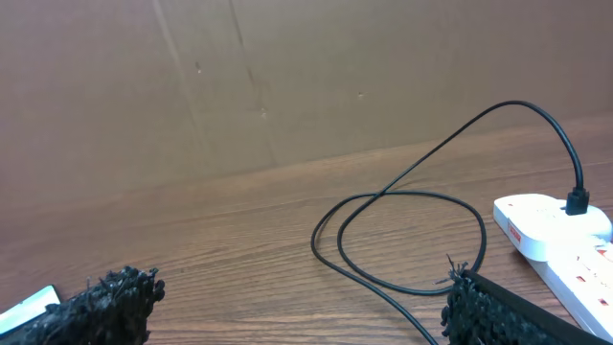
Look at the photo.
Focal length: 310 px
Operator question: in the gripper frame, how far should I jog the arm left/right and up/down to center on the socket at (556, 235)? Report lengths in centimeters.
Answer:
right: 20.9 centimeters / down: 8.4 centimeters
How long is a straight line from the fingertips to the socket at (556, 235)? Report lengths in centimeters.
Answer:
around 26.6 centimeters
